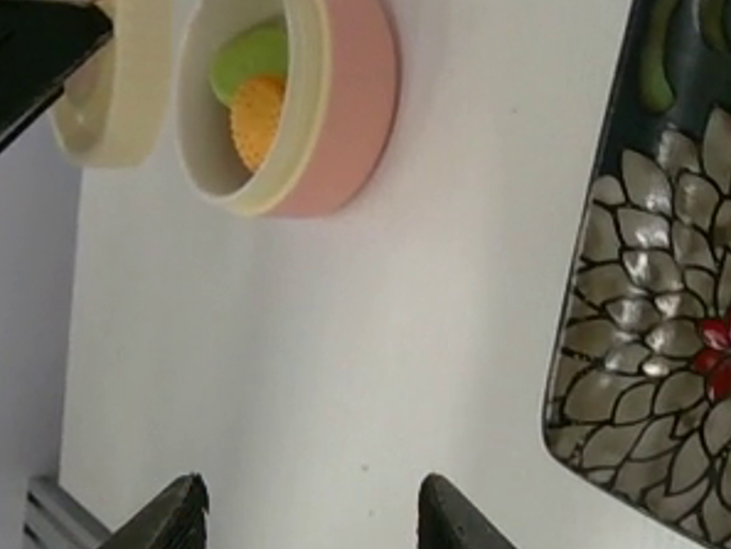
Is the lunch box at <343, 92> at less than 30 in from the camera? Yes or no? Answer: Yes.
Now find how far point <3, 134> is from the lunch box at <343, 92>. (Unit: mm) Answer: Approx. 142 mm.
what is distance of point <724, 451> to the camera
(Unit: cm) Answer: Approx. 27.9 cm.
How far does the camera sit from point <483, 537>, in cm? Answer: Approx. 11.1 cm.
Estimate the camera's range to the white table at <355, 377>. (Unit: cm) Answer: Approx. 44.4 cm.
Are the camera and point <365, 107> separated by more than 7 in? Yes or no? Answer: Yes.
